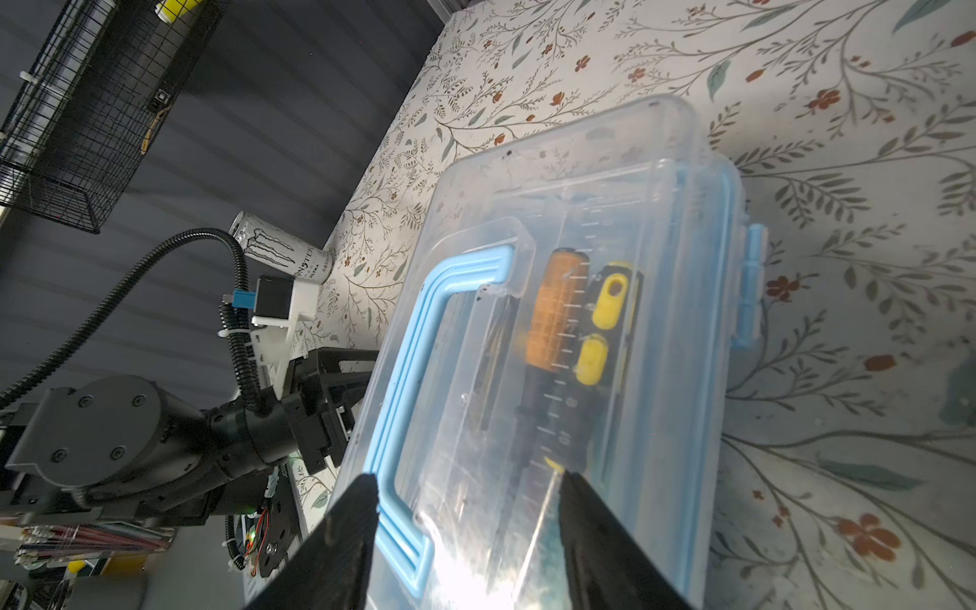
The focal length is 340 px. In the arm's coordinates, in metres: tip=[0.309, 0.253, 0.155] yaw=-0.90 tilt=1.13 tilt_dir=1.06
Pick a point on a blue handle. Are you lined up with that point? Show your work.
Blue handle: pixel (473, 270)
Spot straight below the gripper: (551, 496)
Offset right in the picture: about -0.020 m
Offset up in the picture: about 0.094 m
Picture right, in the arm's axes = (cos(yaw), sin(yaw)) = (cos(-0.90), sin(-0.90)) = (0.622, -0.783)
Picture up, in the arm's axes = (-sin(yaw), cos(yaw)) = (0.783, 0.622)
Move = offset right * picture right + offset up * picture up = -0.020 * (0.622, -0.783) + 0.094 * (0.783, 0.622) = (0.061, 0.074) m
Goal = tip + move = (0.309, 0.253) + (0.061, 0.074) = (0.370, 0.327) m
Distance to move = sqrt(0.061^2 + 0.074^2) = 0.096 m
Lined up (within 0.02 m)? 0.096 >= 0.02, so no
